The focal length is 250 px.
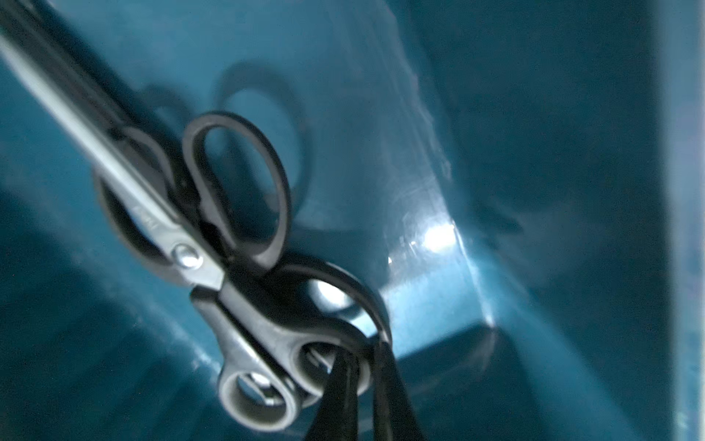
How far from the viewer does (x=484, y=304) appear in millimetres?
112

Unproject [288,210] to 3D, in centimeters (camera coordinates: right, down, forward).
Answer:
(-2.3, -0.2, 7.9)

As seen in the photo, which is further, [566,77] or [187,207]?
[187,207]

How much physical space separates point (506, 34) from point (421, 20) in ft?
0.10

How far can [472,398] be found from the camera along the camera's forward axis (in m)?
0.12

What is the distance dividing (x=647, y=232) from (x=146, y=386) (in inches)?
6.10

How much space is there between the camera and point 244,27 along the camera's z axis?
7.5 centimetres

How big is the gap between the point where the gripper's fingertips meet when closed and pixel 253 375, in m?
0.04

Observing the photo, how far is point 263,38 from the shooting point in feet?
0.25

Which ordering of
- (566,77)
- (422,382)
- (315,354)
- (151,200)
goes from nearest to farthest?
1. (566,77)
2. (151,200)
3. (315,354)
4. (422,382)

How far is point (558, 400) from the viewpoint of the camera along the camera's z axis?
0.09m

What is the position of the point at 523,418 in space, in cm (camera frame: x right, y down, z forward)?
(6.7, 7.8, 10.2)

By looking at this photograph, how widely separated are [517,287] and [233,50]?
125 millimetres

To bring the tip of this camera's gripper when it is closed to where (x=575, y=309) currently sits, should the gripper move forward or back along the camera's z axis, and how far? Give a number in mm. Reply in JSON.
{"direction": "back", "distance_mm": 28}

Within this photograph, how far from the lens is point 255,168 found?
0.09 meters

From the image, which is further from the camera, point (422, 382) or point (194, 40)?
point (422, 382)

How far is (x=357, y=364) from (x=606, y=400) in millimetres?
73

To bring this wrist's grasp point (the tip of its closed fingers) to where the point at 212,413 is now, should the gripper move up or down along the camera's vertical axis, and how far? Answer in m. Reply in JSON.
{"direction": "down", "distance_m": 0.035}

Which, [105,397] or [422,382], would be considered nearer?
[105,397]

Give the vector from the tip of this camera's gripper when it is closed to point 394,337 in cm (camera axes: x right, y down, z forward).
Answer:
(1.6, 0.3, 2.2)

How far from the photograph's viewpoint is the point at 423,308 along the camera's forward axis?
112 millimetres

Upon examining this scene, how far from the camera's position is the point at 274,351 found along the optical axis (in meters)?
0.09

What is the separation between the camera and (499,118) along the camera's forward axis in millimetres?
62

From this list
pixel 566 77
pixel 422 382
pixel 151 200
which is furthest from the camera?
pixel 422 382

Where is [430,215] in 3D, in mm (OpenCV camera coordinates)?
(28, 0, 97)

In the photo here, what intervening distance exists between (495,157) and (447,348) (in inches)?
3.56
